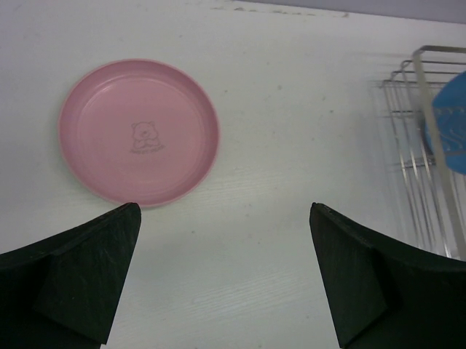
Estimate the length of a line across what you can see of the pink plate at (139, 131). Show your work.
Actual size ≈ 20.0 cm
Edges: (59, 133), (218, 133)
Size in pixels = 218 − 59 = 159 px
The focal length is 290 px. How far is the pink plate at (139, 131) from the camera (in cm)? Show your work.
Distance = focal length × actual size ÷ size in pixels = 290 × 20.0 ÷ 159 = 36.5 cm
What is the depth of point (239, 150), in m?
0.44
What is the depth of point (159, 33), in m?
0.42
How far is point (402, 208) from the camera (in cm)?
52.5
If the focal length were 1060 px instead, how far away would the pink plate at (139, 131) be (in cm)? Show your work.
Distance = focal length × actual size ÷ size in pixels = 1060 × 20.0 ÷ 159 = 133.3 cm
